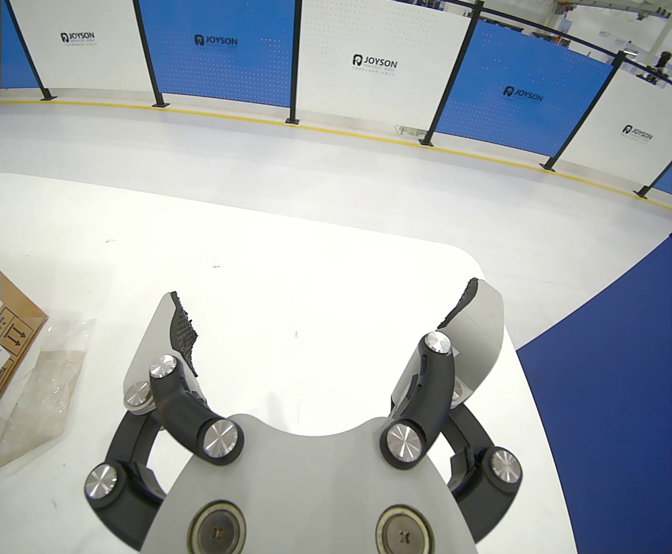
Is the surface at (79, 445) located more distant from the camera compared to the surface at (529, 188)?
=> no
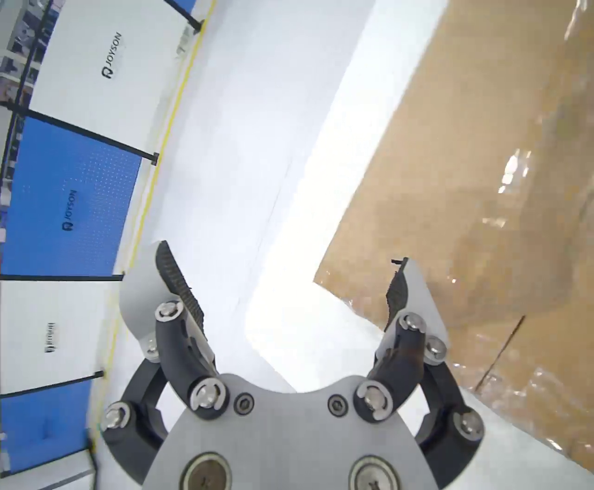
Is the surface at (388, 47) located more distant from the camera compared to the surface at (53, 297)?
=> no
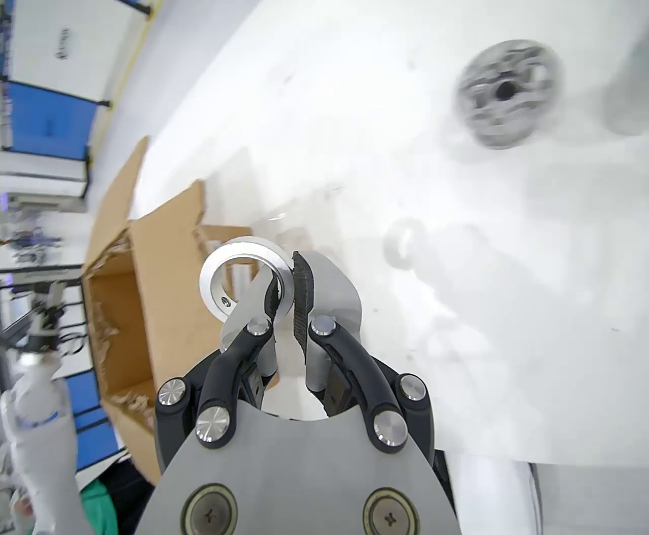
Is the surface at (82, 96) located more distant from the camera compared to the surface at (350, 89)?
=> yes
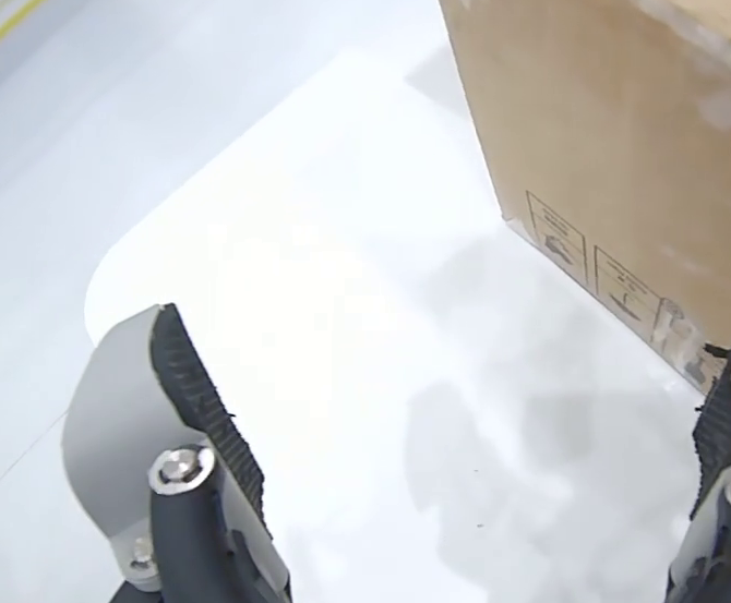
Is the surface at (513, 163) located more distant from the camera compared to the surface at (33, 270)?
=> no
